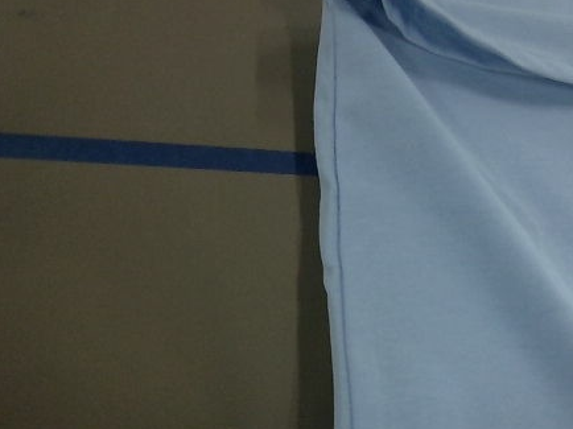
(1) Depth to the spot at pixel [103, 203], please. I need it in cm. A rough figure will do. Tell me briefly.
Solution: Somewhere near 23 cm.
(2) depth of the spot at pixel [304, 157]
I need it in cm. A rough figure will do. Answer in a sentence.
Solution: The depth is 25 cm.
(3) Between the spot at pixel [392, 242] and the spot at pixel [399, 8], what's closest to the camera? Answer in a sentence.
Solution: Pretty sure it's the spot at pixel [392, 242].
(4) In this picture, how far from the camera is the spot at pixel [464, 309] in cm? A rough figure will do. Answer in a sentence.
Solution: It's 22 cm away.
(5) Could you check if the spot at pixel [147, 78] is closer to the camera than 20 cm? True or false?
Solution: False
